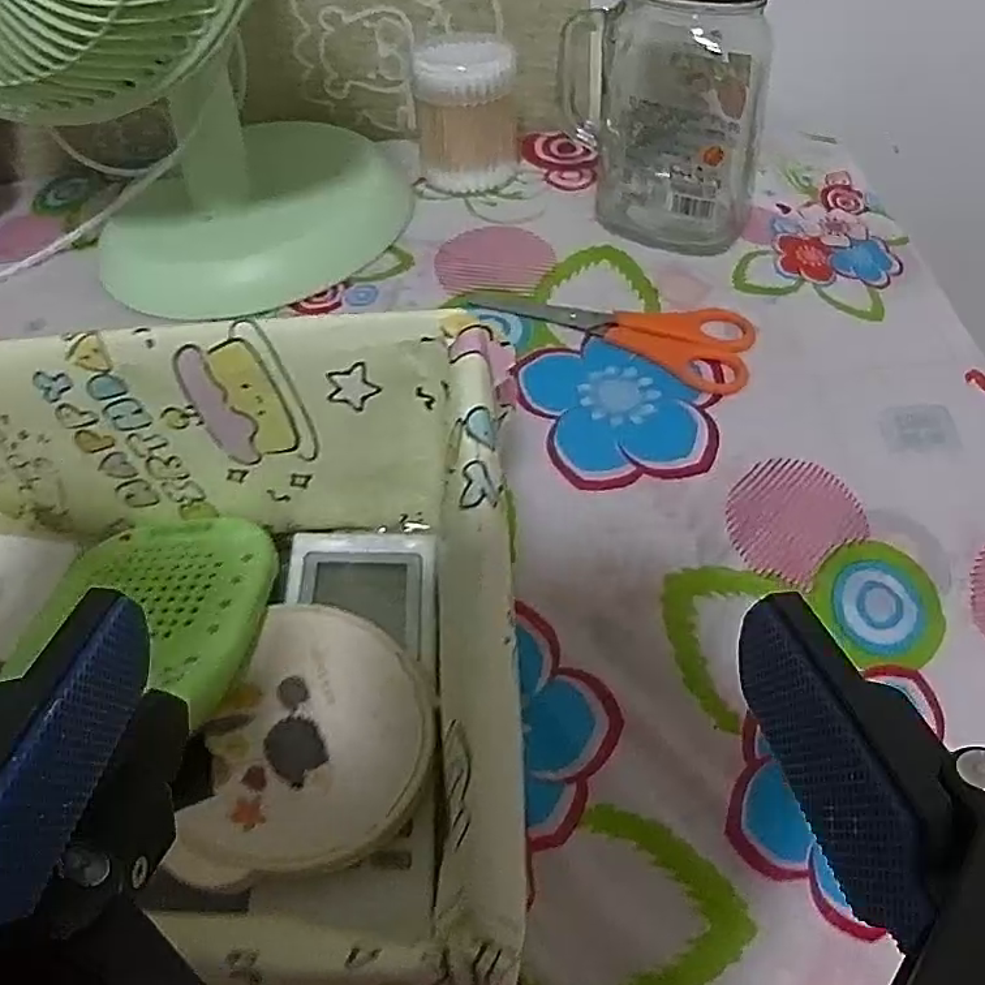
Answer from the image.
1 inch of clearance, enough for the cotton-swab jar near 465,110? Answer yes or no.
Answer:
No.
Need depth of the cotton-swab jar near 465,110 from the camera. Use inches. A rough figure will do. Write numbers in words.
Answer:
Sixteen inches.
